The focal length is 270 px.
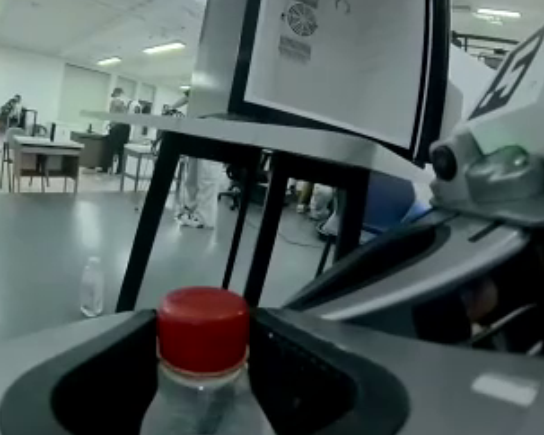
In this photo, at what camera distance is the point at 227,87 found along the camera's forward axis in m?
0.350

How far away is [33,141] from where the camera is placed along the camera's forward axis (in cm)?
174.2

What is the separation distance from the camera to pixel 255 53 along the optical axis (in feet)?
1.120

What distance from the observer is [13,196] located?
5.435 ft

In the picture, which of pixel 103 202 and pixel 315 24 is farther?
pixel 103 202

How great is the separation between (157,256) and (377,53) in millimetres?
1502

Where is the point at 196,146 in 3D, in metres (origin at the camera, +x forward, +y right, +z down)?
(0.589, -0.170, -0.163)

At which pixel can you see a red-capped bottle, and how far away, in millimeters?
(205, 338), 77 millimeters

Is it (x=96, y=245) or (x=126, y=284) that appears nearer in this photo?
(x=126, y=284)

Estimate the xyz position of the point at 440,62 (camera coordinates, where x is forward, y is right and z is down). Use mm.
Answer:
(529, 395, -326)

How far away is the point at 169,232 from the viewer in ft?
6.426

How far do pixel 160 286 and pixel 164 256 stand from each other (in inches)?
13.88

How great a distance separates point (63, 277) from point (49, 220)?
80.3cm

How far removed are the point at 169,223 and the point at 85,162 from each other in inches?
133.39

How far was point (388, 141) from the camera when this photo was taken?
1.715ft

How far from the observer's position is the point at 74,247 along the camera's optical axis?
1.309 metres

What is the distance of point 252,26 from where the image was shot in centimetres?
31.9
